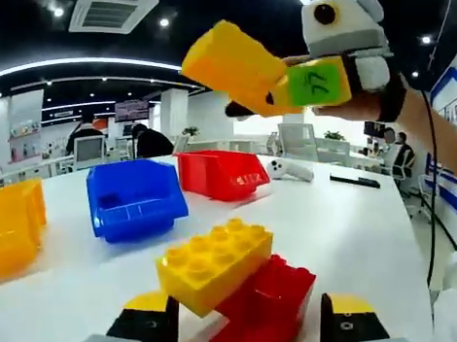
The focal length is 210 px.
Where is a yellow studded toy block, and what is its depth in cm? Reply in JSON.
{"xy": [214, 263], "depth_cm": 9.4}
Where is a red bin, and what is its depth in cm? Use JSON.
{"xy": [222, 174], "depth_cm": 33.8}
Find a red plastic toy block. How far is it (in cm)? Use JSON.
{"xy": [263, 324], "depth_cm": 9.5}
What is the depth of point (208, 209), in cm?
32.4
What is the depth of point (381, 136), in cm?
333.1
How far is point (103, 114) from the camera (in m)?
4.884
